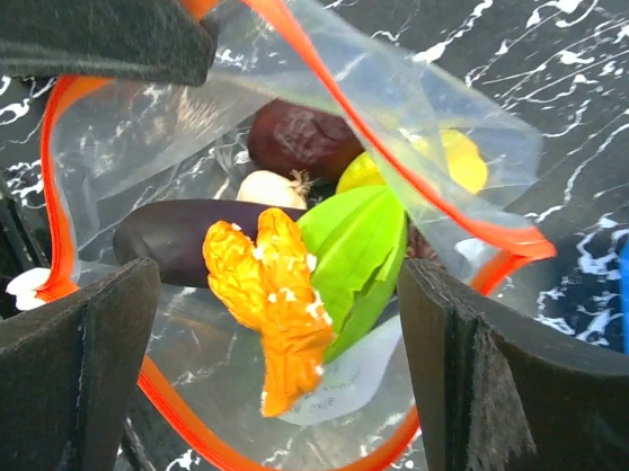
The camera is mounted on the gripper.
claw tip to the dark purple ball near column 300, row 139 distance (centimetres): 17
